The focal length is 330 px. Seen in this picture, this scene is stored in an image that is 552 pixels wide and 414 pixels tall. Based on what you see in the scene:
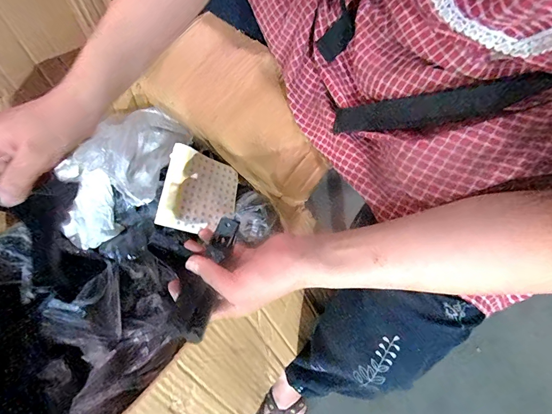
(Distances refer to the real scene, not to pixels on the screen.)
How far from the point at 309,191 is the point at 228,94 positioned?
194 millimetres

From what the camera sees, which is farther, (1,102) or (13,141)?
(1,102)

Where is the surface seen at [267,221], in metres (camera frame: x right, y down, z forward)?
(-0.015, 0.023, 0.522)

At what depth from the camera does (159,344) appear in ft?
1.55

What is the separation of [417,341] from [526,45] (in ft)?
0.85

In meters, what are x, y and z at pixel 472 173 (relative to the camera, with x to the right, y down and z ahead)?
(0.181, -0.031, 0.323)

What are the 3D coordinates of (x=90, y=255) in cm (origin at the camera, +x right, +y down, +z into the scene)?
(-30.5, 7.9, 51.3)

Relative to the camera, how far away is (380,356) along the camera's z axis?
0.33m

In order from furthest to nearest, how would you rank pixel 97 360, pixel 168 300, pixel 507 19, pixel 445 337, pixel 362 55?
pixel 168 300 > pixel 97 360 > pixel 362 55 > pixel 445 337 > pixel 507 19

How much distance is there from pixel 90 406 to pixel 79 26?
0.50 metres

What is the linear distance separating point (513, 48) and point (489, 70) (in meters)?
0.06

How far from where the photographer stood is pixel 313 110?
0.46 m

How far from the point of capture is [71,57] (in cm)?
42.7

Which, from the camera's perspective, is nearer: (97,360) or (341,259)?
(341,259)

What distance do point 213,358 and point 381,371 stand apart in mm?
182

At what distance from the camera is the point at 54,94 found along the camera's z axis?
0.933 ft

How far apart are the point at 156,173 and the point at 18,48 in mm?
243

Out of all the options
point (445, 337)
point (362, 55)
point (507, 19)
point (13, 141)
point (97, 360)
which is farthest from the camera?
point (97, 360)

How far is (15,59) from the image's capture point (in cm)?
38.0

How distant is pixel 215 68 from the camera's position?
0.51 metres

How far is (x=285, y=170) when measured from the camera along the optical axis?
0.47 m

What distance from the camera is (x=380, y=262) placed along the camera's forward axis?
0.993 feet

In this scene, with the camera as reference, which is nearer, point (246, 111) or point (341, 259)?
point (341, 259)
